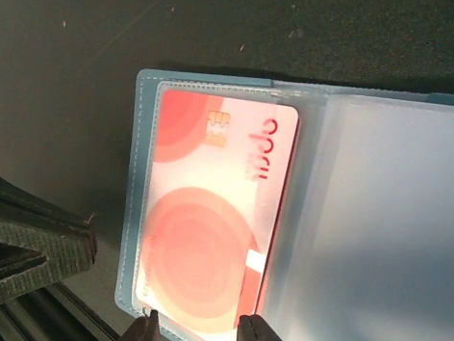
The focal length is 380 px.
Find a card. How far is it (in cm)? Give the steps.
Position in the image: (222, 149)
Opposite edges: (195, 332), (230, 98)
Size in the image = √((230 − 195)² + (332 − 98)²) = 237 px
Physical size ≈ 8.3 cm
Depth = focal length × physical size ÷ size in the image = 380 × 8.3 ÷ 237 = 13.3 cm
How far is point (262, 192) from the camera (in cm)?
11.5
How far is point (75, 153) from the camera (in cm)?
19.6
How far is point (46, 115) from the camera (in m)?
0.212
